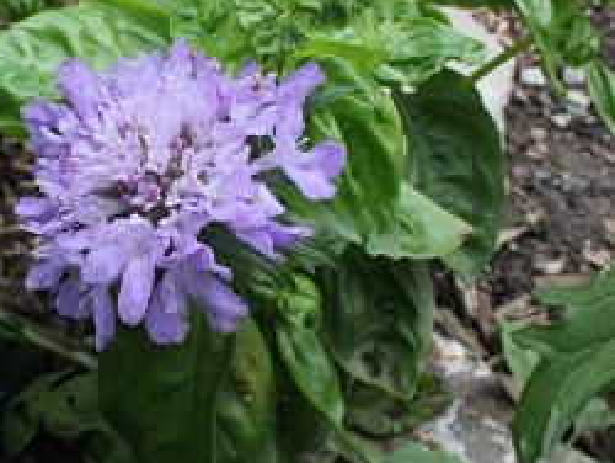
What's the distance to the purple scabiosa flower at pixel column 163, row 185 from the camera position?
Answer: Around 33.3cm.
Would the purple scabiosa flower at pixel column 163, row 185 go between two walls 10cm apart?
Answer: Yes.
